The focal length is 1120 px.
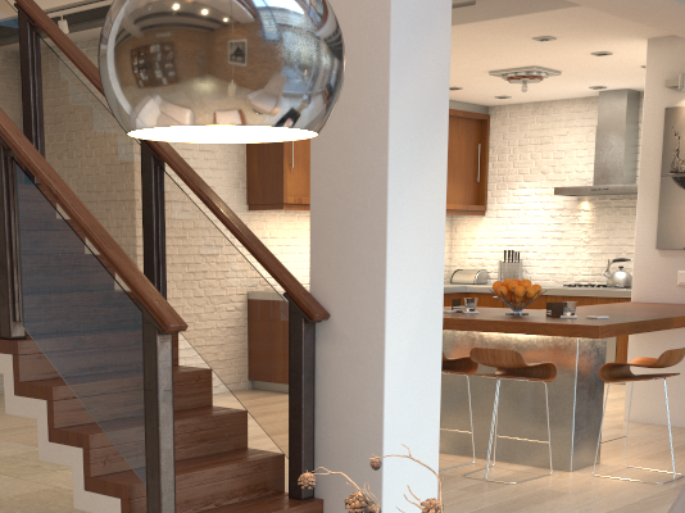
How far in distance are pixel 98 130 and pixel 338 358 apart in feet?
6.44

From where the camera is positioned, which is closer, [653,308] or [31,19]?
[31,19]

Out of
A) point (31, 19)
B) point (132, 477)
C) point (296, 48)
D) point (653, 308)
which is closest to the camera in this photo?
point (296, 48)

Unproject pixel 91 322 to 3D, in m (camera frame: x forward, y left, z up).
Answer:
(4.80, 1.08, -0.28)

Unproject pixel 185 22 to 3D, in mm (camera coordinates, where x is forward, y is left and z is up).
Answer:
(1369, 184, 266)

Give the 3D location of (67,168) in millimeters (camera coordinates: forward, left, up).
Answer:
(6310, 1521, 478)

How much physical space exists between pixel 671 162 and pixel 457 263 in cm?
463

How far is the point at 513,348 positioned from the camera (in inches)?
275

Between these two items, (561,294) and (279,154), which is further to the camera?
(561,294)

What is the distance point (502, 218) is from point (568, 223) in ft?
2.64

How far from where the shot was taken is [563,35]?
857cm

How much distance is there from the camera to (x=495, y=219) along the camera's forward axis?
41.7ft

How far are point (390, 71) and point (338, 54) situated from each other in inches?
140

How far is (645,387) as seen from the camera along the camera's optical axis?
867cm

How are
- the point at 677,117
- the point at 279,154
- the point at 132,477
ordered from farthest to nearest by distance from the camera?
the point at 279,154 > the point at 677,117 > the point at 132,477

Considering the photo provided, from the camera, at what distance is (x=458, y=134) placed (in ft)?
40.8

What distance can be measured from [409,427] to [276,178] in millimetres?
5365

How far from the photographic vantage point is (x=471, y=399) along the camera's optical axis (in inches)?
283

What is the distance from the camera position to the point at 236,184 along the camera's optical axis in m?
10.4

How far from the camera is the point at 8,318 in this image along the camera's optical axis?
5133 millimetres

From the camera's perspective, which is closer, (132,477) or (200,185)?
(132,477)

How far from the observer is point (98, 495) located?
474 centimetres

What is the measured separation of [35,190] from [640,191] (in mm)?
5157
